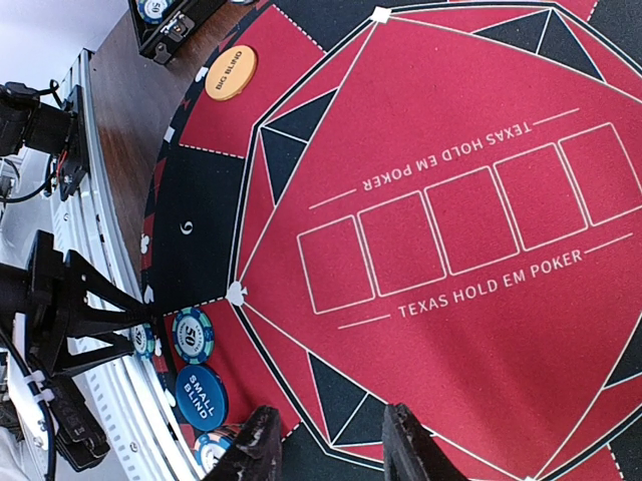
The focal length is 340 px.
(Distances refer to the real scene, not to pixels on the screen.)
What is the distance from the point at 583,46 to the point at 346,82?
0.145m

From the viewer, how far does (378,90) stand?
0.182 m

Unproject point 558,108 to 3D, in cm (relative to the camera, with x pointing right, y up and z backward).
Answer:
(11.9, 6.6, -13.8)

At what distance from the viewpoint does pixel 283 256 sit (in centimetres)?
19.5

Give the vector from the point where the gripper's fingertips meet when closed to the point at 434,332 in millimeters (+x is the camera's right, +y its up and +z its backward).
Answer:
(51, 9, -61)

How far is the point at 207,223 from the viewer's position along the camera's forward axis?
0.735 ft

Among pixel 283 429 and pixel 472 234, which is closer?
pixel 472 234

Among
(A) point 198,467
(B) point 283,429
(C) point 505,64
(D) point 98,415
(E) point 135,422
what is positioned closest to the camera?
(C) point 505,64

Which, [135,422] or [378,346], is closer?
[378,346]

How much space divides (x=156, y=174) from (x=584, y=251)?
0.298 m

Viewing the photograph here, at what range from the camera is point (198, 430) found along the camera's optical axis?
8.10 inches

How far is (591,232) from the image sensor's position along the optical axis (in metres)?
0.126

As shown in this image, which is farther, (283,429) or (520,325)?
(283,429)

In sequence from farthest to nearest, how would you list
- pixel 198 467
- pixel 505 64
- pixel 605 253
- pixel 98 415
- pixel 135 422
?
pixel 98 415
pixel 135 422
pixel 198 467
pixel 505 64
pixel 605 253

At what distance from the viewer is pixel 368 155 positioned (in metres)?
0.180

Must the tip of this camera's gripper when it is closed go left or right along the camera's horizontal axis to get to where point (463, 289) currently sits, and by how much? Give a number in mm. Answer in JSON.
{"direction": "right", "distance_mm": 63}

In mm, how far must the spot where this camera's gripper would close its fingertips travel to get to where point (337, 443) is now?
94

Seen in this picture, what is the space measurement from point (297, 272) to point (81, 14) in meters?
0.600

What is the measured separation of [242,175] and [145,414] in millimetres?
218

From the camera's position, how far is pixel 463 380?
144mm

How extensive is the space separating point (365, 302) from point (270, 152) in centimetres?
10.9

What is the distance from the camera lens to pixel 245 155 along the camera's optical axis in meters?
0.217

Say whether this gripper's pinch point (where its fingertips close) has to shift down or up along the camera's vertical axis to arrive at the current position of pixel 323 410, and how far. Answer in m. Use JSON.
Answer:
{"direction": "down", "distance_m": 0.040}

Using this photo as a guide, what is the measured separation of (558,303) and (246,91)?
0.234 metres

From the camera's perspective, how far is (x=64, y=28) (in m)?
0.389

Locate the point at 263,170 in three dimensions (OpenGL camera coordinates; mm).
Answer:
(-39, 42, -209)

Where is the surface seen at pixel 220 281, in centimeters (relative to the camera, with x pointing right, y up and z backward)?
(-6.8, -2.8, -21.3)
